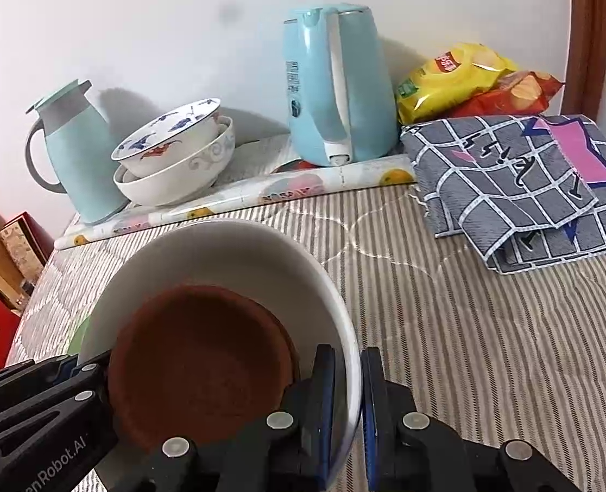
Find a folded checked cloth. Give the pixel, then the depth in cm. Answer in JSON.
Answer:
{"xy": [531, 183], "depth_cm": 28.4}

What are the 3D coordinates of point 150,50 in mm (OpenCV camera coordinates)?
(-262, -325, 447)

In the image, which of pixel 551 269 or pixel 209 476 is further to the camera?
pixel 551 269

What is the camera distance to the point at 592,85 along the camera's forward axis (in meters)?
0.367

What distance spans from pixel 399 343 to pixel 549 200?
215 mm

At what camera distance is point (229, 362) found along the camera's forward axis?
128 mm

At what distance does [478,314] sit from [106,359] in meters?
0.265

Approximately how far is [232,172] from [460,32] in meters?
0.419

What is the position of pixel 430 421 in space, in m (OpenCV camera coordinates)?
(0.031, 0.044, 0.071)

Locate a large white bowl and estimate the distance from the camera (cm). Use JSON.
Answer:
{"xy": [232, 254], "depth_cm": 14.1}

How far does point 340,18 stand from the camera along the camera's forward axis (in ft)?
0.984

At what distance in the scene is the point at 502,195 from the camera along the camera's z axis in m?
0.269

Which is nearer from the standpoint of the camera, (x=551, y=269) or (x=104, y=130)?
(x=551, y=269)

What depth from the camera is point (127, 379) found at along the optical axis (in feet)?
0.361

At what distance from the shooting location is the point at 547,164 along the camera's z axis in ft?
0.934

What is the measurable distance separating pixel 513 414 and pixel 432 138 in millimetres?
272

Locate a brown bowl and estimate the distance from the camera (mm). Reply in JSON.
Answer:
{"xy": [200, 368], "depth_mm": 128}

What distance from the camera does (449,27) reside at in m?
0.403

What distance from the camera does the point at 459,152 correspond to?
0.311 metres

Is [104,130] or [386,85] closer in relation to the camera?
[386,85]
